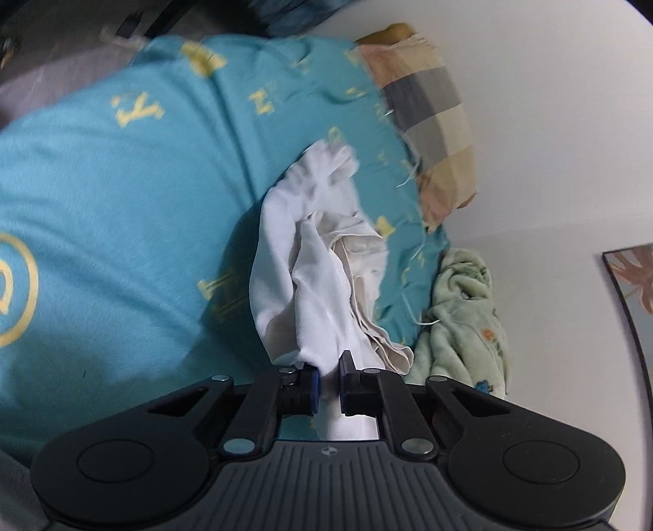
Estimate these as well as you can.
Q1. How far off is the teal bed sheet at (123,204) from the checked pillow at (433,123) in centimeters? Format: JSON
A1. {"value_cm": 103.1}

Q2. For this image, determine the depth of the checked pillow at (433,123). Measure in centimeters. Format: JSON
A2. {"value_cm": 91.8}

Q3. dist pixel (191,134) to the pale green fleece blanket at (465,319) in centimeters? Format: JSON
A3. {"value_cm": 72.1}

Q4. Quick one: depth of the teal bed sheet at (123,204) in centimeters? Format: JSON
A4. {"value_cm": 19.2}

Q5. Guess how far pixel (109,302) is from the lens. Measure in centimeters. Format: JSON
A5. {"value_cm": 17.7}

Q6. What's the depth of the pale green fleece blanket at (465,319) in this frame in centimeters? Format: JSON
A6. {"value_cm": 72.9}

